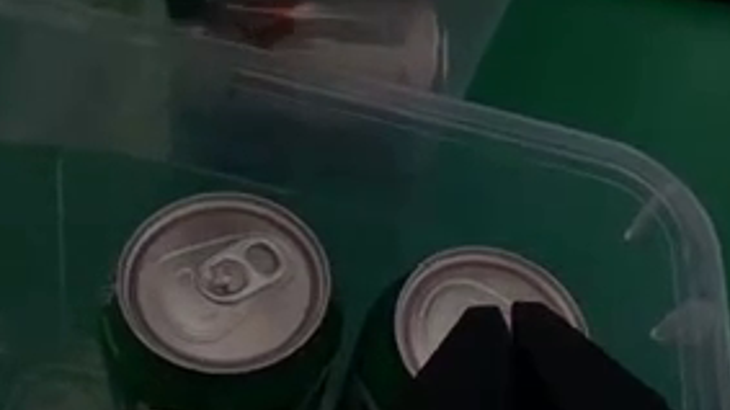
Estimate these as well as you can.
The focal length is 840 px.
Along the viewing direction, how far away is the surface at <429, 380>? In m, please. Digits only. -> 0.082
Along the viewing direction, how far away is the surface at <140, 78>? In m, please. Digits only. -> 0.249
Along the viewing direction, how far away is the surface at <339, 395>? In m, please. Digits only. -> 0.241
